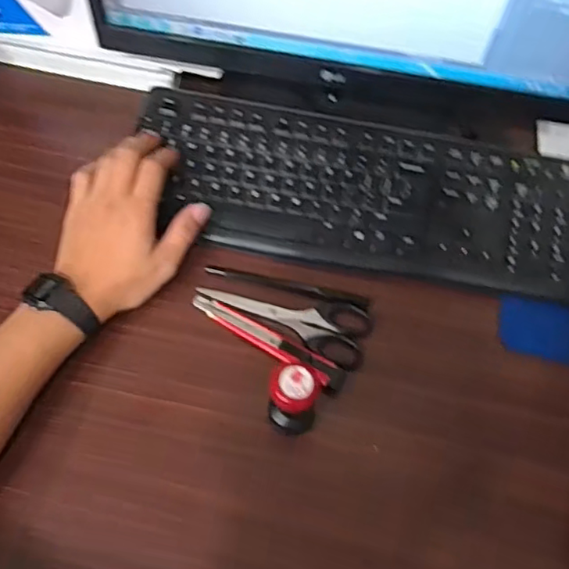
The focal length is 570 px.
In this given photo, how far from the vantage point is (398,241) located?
0.519 metres

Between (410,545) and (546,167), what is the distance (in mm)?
370

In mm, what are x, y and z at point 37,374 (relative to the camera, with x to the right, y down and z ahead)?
(-192, 70, 429)

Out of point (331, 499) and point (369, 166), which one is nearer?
point (331, 499)

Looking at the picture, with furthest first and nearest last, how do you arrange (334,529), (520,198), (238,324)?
(520,198) > (238,324) > (334,529)

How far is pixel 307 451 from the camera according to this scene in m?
0.465

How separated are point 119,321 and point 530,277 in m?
0.362

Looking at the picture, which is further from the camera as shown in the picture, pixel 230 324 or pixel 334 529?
pixel 230 324

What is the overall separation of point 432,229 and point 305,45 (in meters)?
0.197

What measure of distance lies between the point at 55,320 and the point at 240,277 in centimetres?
16.2

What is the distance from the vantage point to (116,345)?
1.548 feet

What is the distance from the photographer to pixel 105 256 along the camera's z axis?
46.5 cm

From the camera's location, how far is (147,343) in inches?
18.77

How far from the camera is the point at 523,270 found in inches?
20.05

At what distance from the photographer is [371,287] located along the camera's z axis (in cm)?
50.8

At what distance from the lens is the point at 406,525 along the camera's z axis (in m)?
0.424

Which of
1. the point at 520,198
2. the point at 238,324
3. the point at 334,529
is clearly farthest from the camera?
the point at 520,198

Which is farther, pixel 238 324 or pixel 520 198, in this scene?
pixel 520 198

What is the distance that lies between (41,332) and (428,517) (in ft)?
1.085

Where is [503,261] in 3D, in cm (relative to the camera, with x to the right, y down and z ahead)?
(19.6, -1.9, 51.4)

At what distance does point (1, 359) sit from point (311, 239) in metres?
0.277

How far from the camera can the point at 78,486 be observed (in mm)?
428

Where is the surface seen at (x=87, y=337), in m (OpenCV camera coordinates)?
(-0.165, 0.045, 0.468)
